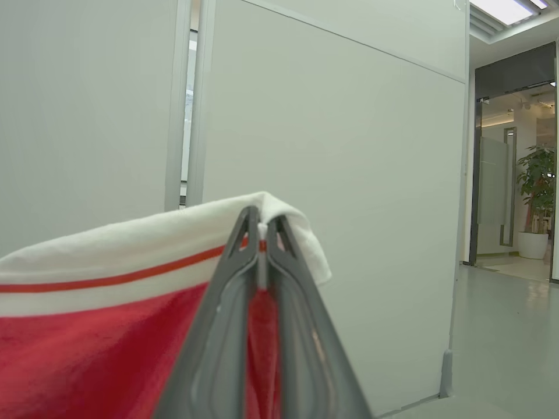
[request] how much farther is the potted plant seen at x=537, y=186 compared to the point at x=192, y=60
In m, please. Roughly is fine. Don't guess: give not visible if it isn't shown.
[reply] 3.1 metres
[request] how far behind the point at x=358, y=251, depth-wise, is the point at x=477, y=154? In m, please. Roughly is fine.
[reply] 2.8 metres
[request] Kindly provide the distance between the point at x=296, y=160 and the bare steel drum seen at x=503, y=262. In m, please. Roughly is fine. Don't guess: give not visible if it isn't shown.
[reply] not visible
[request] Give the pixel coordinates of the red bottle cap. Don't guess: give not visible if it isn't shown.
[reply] not visible
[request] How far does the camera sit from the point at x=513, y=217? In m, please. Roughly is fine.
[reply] 4.0 metres
